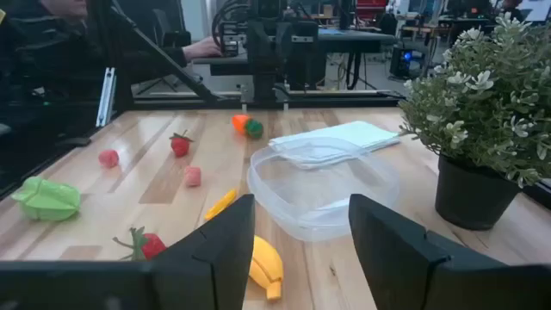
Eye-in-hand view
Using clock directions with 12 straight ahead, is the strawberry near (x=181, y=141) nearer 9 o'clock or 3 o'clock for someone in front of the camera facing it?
3 o'clock
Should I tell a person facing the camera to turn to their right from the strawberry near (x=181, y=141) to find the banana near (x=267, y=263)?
no
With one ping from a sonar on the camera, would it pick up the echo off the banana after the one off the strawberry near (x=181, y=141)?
no
